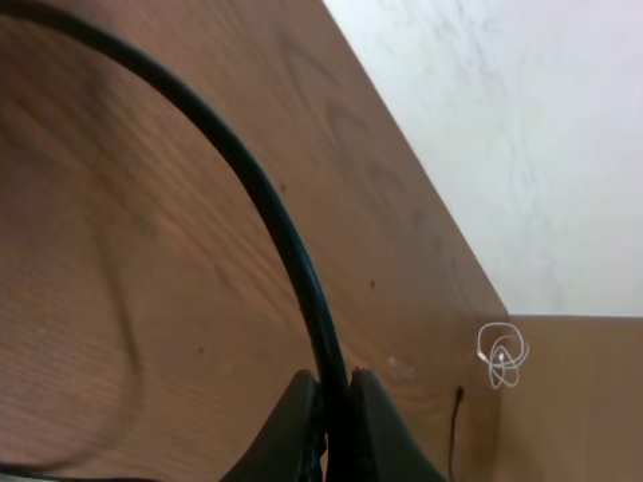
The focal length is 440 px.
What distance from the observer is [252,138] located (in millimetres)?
394

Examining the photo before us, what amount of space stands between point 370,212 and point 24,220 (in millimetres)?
383

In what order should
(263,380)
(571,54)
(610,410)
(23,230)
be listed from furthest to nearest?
1. (610,410)
2. (571,54)
3. (263,380)
4. (23,230)

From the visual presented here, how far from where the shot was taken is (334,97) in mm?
505

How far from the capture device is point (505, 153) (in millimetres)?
625

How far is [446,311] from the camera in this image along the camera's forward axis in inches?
29.05

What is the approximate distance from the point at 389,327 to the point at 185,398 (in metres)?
0.315

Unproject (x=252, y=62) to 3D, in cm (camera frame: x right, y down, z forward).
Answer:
(-6.3, -16.4, 40.0)

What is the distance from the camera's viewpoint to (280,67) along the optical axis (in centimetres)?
43.1

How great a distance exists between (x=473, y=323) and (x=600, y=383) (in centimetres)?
32.1

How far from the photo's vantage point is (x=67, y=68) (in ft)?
0.886

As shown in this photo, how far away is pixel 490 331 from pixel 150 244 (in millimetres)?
821

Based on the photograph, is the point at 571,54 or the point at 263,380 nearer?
the point at 263,380

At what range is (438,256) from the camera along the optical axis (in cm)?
72.6

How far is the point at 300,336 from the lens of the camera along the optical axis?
42.9cm

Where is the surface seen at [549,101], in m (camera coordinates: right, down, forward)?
(0.287, -0.176, 0.533)

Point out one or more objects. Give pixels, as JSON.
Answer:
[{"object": "black cable", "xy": [268, 201]}]

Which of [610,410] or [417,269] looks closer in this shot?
[417,269]
